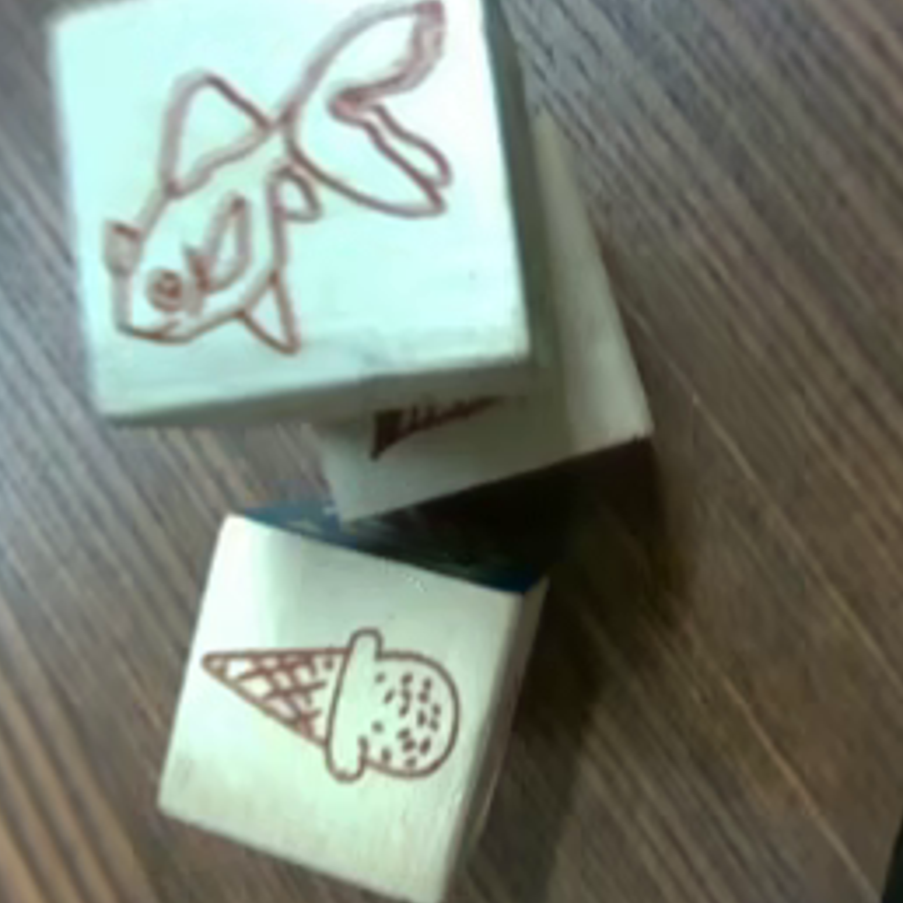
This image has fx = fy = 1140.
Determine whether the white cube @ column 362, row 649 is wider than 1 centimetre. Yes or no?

Yes.

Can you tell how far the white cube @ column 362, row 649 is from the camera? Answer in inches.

4.1 inches.

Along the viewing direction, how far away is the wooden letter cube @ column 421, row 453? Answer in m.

0.102 metres.

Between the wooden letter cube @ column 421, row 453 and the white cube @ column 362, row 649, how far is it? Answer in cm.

1.9 centimetres.

